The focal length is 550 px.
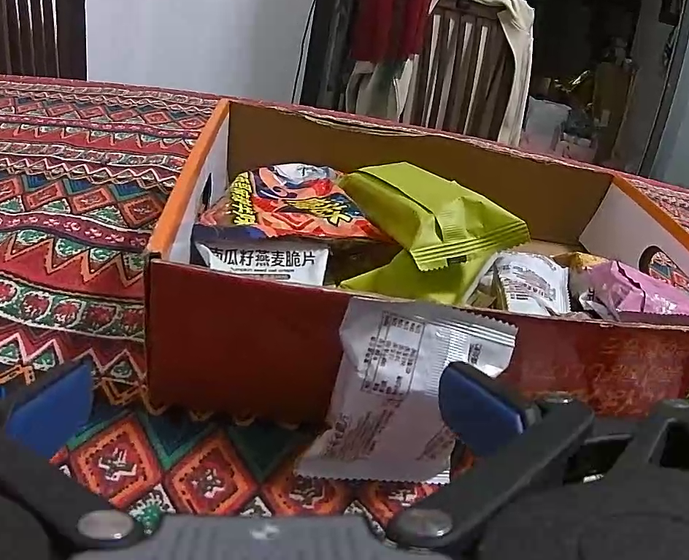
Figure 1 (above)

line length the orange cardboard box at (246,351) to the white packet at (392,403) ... 5.5cm
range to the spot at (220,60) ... 174.5cm
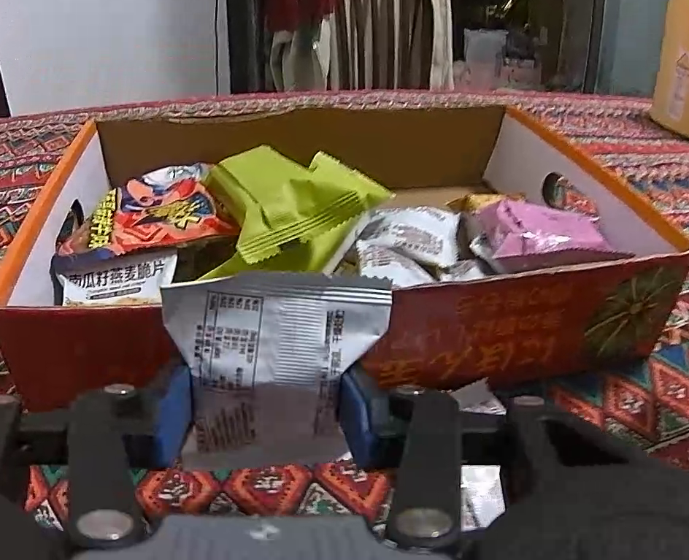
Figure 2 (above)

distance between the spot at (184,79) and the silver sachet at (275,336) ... 185.4cm
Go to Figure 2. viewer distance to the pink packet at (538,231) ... 27.5cm
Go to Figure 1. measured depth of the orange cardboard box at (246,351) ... 19.3cm
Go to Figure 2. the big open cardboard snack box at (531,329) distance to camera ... 23.0cm
